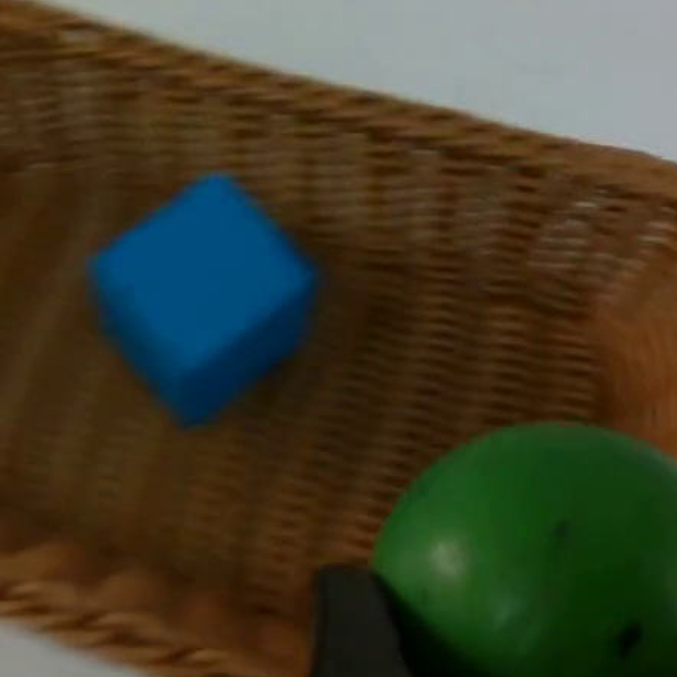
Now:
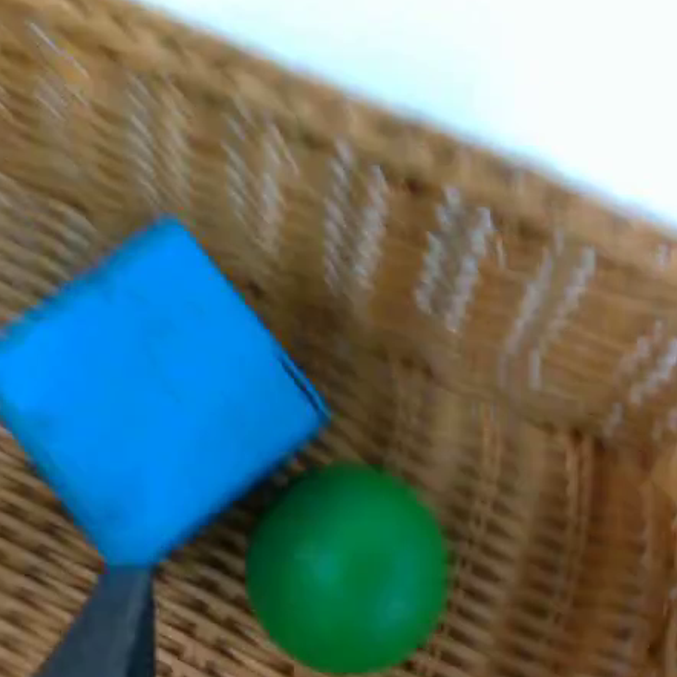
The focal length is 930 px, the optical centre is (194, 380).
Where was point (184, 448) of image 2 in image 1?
[213, 302]
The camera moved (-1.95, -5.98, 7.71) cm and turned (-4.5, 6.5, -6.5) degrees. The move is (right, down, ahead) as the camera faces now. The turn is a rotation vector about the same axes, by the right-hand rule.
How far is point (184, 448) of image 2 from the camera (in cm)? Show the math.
In image 1: (213, 302)
Lens distortion: small
With the camera's turn undone = (213, 302) rotated by (4.5, -6.5, 6.5) degrees = (120, 224)
Shift in y = 224 - 448 = -224 px
Pixels from centre = 224 - 380 = -156 px
Depth = (focal length * move down - pixels from centre * move ahead) / shift = (930 * (-5.98) - (-156) * 7.71) / (-224) = (-5561.4 - (-1202.76)) / (-224) = -4358.64 / (-224) = 19.5 cm
